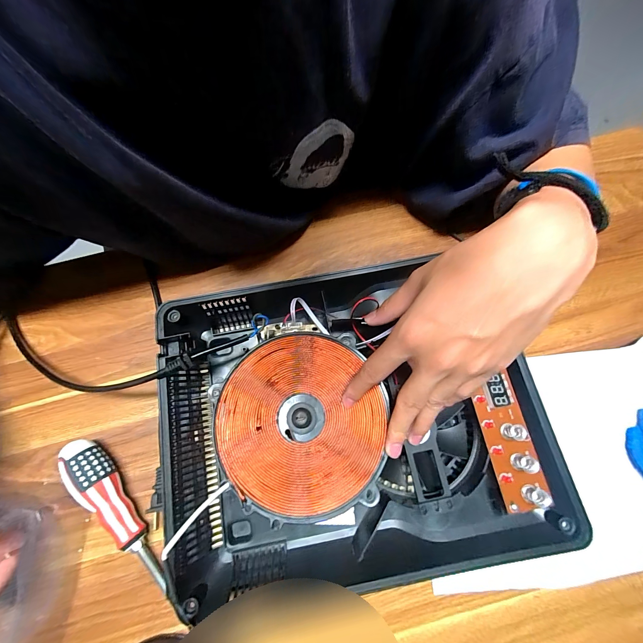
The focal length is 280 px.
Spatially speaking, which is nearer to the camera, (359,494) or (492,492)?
(359,494)

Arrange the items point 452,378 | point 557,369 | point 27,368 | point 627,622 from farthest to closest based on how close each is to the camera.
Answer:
1. point 557,369
2. point 27,368
3. point 627,622
4. point 452,378

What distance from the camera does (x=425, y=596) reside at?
0.26 metres

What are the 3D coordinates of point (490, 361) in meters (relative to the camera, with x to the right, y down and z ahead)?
(0.110, 0.027, 0.185)

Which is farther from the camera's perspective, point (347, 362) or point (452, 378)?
point (347, 362)

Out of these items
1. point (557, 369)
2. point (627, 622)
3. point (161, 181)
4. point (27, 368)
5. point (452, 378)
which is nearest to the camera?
point (452, 378)

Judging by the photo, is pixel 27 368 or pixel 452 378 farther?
pixel 27 368

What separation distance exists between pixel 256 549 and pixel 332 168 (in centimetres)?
37.7

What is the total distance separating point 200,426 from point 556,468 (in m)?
0.34

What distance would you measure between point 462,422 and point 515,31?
31.3 cm

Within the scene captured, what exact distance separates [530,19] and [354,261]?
0.760 ft

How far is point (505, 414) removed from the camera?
258 mm

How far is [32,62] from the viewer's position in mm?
147

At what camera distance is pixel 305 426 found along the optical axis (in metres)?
0.25

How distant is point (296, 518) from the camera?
0.23 m

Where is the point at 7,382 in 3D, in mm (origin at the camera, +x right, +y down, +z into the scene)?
(-364, 71, 327)

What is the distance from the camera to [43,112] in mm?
163

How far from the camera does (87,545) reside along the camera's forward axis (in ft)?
0.92

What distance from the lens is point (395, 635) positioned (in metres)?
0.26

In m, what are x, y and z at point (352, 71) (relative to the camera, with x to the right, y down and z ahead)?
(0.023, -0.185, 0.212)

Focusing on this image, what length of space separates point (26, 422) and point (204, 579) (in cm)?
26.1

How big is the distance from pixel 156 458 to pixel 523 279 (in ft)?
1.18

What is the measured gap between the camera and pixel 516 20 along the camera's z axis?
193 mm
